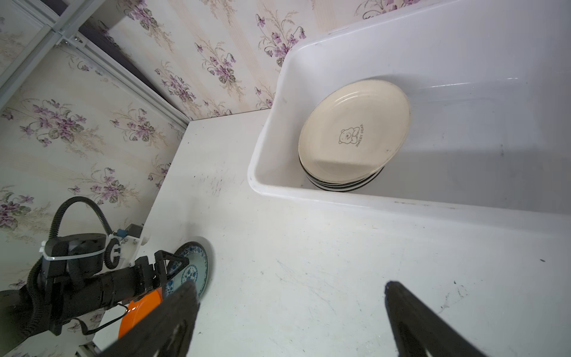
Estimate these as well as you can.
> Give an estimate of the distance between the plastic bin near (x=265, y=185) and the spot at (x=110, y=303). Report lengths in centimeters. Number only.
35.5
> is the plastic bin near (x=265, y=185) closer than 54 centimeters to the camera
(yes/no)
Yes.
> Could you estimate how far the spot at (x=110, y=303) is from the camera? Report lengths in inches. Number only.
14.1
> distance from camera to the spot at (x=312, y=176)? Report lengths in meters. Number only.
0.370
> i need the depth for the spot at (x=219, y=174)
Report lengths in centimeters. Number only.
59.5
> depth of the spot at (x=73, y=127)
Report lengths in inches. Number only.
22.3
